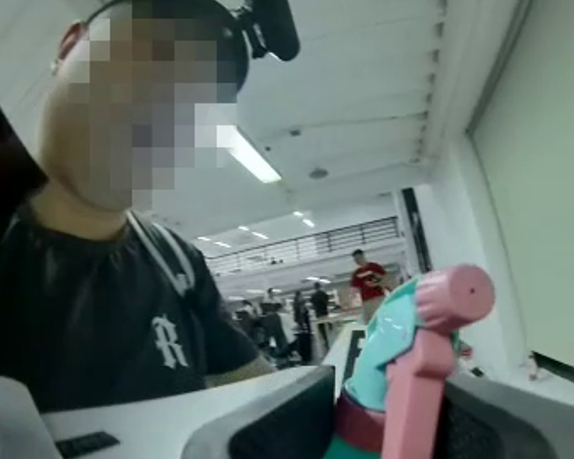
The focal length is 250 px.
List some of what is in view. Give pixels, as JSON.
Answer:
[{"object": "pink nozzle", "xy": [458, 297]}]

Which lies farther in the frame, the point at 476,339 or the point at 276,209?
the point at 276,209

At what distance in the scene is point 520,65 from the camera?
903mm

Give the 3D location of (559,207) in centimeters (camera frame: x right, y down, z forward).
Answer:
(140.0, -14.5, 84.1)

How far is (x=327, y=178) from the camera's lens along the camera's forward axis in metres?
3.33

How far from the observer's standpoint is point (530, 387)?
1.01 metres

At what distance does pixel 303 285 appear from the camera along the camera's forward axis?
18.165ft

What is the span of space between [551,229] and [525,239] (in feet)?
1.05

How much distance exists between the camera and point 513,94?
1050 mm

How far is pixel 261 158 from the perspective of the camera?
2.17 meters

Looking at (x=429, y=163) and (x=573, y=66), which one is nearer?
(x=573, y=66)

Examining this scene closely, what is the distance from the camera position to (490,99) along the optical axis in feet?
4.41

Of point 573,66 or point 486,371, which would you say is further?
point 486,371

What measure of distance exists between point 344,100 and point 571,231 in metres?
1.91

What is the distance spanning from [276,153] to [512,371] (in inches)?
118.42

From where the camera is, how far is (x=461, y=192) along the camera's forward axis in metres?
1.91

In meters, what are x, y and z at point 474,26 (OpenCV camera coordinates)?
(0.966, -1.225, 0.982)

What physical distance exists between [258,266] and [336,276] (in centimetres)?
180.6
